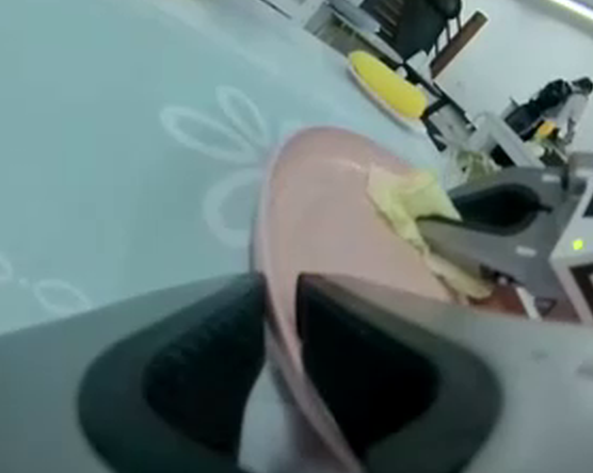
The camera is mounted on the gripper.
Depth of the plate at column 318, row 209 from the viewer? (in centimetres) Number only. 20.1
I'm trying to figure out if pixel column 459, row 269 or pixel column 491, row 20 is closer to the camera. Which? pixel column 459, row 269
What's the range from the camera to pixel column 363, row 216? (in centimetres) Number only. 23.6
Length of the straight line joining pixel column 459, row 269 and the plate at column 318, row 209? (in centimetres) Number only. 12.7
